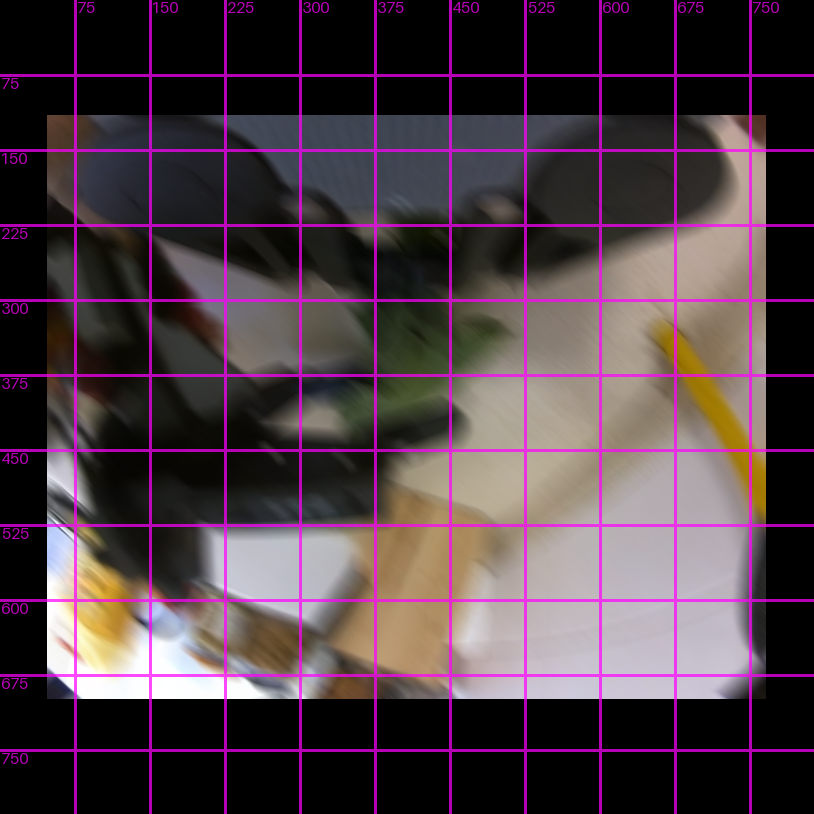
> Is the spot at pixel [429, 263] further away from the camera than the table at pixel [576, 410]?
no
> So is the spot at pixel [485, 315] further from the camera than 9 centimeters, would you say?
yes
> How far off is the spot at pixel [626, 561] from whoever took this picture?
approx. 19.6 centimeters
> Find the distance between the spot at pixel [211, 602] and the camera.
approx. 31.2 centimeters
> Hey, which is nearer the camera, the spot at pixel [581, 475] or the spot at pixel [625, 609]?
the spot at pixel [625, 609]
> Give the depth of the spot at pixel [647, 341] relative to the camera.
approx. 19.2 centimeters
